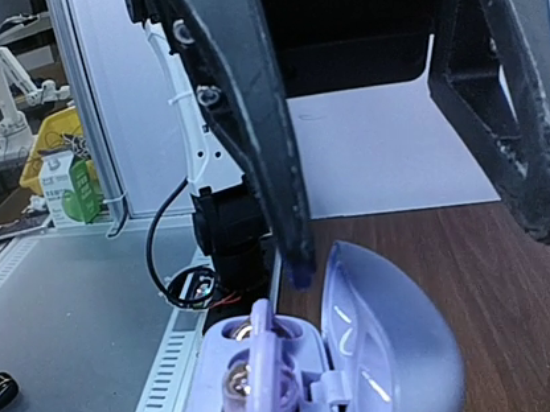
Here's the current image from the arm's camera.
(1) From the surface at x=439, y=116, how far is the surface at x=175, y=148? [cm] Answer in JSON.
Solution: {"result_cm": 41.5}
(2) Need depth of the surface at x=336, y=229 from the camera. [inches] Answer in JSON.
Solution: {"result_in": 25.6}
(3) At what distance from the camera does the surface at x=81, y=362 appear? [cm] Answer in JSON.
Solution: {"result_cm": 47.0}
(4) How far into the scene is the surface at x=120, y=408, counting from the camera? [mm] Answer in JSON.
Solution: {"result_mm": 405}
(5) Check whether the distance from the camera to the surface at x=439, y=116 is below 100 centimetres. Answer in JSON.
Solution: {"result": true}
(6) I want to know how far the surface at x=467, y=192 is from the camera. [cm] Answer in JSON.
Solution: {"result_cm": 67.7}
